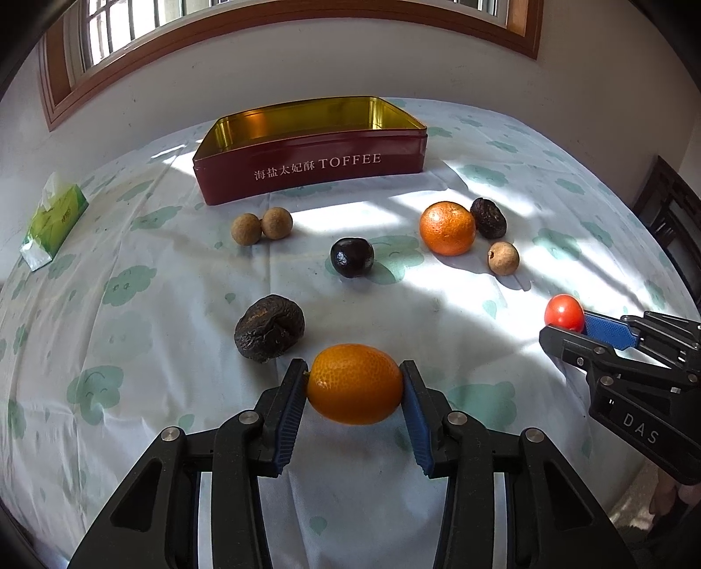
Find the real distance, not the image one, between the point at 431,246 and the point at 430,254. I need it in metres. Around 0.009 metres.
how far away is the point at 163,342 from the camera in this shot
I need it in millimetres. Around 142 millimetres.
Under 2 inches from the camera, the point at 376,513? No.
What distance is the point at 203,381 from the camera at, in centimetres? Around 12.8 centimetres.
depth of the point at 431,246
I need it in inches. Around 7.1 inches.
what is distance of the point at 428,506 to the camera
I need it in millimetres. Around 92 millimetres.
